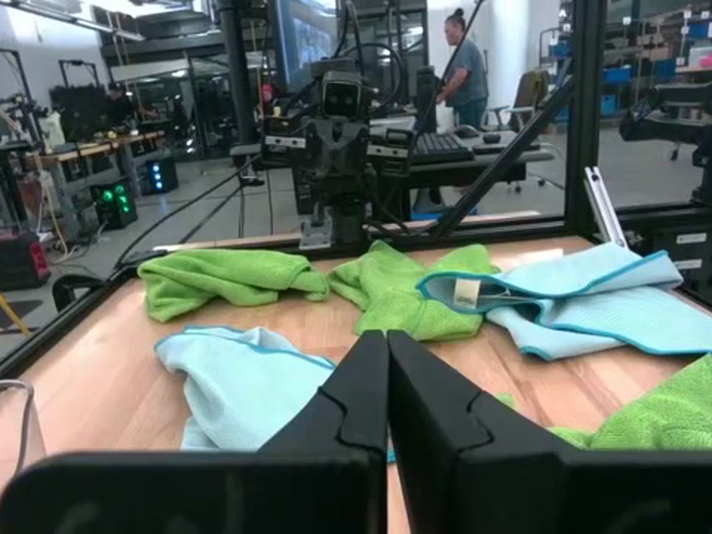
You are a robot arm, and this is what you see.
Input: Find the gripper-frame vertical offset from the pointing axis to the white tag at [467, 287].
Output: down 139mm
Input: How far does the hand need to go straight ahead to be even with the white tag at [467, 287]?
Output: 390mm
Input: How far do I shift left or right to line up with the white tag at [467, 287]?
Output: right 126mm
